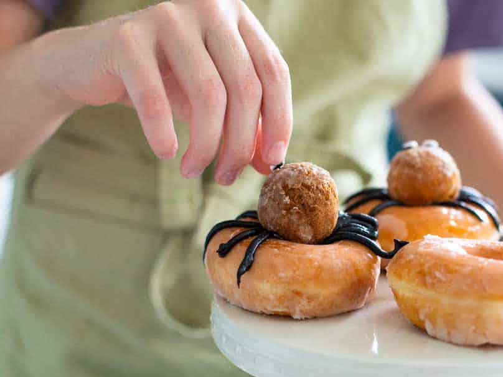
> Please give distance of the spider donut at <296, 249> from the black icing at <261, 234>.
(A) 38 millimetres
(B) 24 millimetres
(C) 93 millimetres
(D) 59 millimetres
(B) 24 millimetres
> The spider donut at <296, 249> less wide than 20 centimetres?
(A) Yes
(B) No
(A) Yes
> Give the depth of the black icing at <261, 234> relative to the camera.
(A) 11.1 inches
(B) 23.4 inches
(B) 23.4 inches
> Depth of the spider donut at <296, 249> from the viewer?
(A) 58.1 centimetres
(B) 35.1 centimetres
(A) 58.1 centimetres
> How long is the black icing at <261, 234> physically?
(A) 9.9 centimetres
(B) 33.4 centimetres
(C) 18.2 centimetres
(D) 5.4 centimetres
(A) 9.9 centimetres
